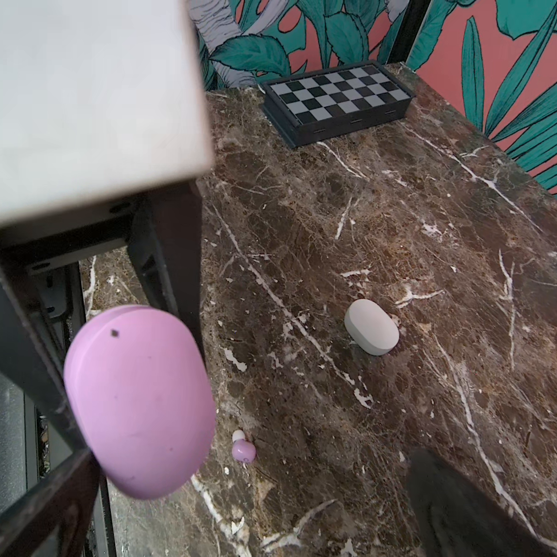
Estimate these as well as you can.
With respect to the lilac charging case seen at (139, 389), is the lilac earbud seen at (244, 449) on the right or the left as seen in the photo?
Right.
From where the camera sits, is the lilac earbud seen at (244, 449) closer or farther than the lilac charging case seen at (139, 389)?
Farther.
